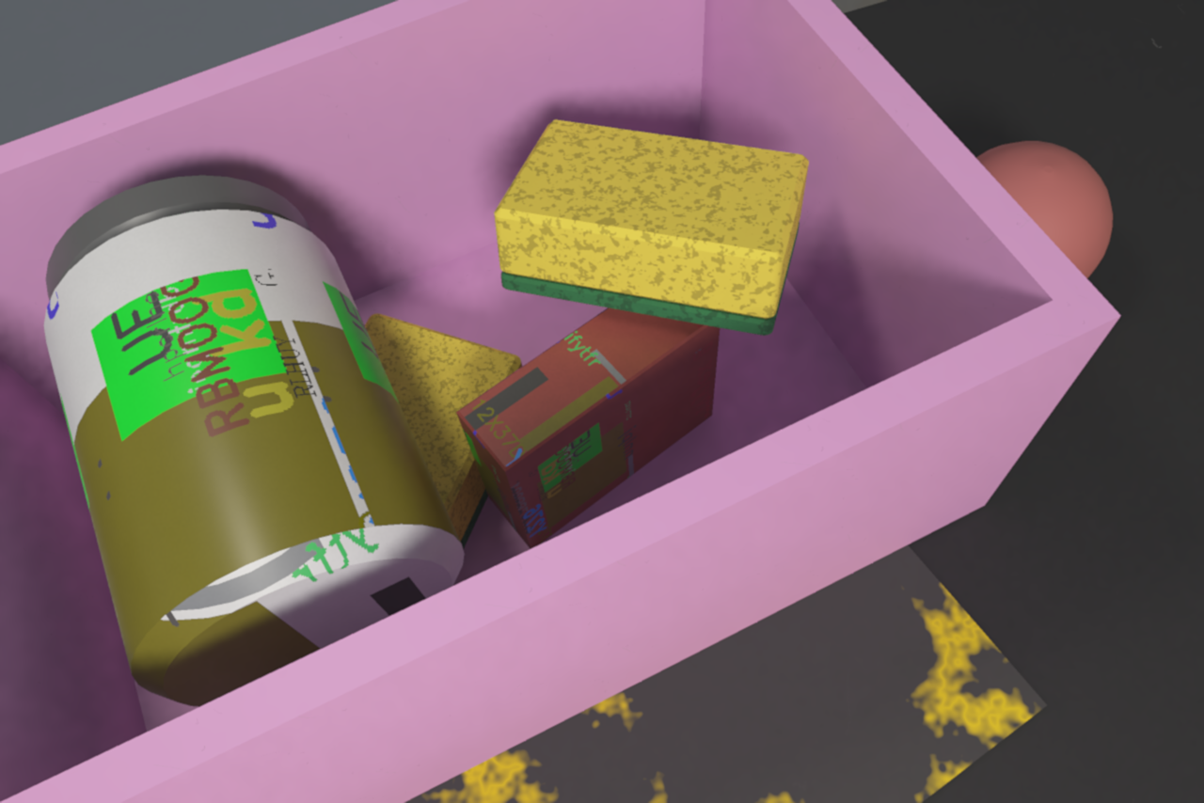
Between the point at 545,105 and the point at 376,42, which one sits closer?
the point at 376,42

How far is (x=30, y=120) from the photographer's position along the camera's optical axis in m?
1.57

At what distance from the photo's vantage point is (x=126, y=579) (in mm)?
241

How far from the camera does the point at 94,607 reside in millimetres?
329

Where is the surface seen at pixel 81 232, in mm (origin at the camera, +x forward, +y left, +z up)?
(283, 148, 48)

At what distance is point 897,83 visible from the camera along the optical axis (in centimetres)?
28.8

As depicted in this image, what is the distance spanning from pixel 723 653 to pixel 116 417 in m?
0.20

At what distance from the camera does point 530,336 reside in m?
0.39

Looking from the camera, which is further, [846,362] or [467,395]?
[846,362]

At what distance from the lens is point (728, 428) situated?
14.50 inches

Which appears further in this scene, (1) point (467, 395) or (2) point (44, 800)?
(1) point (467, 395)

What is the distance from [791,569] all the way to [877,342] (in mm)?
95

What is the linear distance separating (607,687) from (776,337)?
0.15m

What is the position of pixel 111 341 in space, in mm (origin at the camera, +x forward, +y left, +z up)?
(260, 128, 16)

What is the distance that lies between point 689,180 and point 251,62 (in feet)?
0.46

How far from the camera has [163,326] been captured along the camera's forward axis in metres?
0.26

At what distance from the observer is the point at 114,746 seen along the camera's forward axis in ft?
0.98
